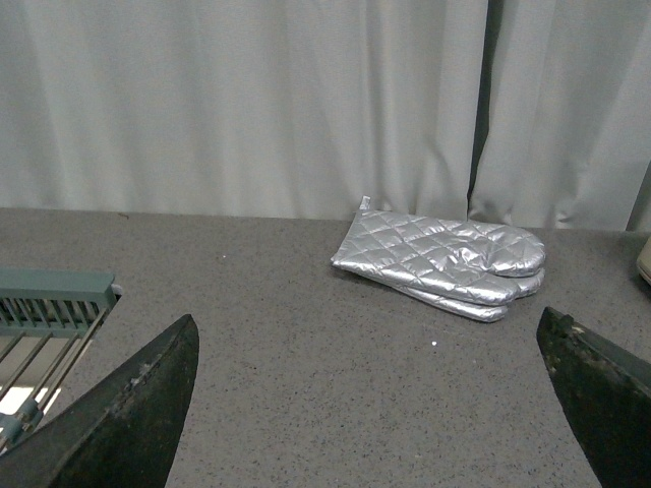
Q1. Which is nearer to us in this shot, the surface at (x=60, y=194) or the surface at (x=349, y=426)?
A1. It looks like the surface at (x=349, y=426) is nearer.

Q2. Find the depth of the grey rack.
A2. Roughly 498 millimeters from the viewpoint.

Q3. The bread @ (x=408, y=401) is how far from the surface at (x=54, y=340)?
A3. No bread in view, so I can't say.

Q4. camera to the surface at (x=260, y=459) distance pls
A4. About 332 millimeters from the camera.

